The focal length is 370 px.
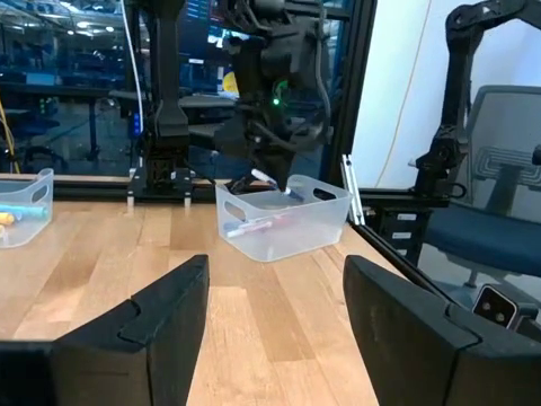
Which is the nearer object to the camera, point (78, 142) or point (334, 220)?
point (334, 220)

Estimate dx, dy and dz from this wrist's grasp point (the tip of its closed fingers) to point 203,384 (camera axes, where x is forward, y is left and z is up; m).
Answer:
(0.195, 0.060, -0.134)

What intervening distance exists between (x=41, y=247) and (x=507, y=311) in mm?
578

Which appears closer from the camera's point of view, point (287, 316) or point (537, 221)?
point (287, 316)

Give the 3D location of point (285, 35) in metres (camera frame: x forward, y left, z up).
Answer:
(0.456, -0.018, 0.208)

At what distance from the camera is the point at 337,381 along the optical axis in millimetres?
329

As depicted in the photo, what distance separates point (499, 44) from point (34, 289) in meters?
3.081

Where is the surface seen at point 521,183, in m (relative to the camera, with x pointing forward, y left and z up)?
(1.875, -1.233, 0.097)

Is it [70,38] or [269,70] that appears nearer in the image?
[269,70]

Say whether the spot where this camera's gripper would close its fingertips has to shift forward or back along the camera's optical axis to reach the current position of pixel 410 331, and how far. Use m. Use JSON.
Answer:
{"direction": "back", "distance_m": 0.038}

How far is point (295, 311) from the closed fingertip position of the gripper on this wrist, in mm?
330

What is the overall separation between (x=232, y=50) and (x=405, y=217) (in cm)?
55.1

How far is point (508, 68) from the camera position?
2.538 meters

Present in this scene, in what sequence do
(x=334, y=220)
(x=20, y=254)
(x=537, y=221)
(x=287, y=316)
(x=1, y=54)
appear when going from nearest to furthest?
(x=287, y=316)
(x=20, y=254)
(x=334, y=220)
(x=537, y=221)
(x=1, y=54)

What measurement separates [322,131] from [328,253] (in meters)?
0.198

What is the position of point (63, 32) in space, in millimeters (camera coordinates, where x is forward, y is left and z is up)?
(2839, 1680, 1388)

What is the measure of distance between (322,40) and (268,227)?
0.808ft

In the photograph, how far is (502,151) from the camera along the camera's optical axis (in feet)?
6.285

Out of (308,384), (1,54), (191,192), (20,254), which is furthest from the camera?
(1,54)

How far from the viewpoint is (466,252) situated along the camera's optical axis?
156.2cm

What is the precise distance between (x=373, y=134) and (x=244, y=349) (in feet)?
10.513

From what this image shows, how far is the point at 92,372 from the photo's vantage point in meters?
0.039

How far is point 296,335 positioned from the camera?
1.254 feet

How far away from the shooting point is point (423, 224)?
2.823 feet

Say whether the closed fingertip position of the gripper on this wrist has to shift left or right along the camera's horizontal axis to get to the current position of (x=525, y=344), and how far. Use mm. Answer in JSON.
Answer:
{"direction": "right", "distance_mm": 39}

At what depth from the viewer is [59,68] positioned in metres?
2.894

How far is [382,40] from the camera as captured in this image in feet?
10.126
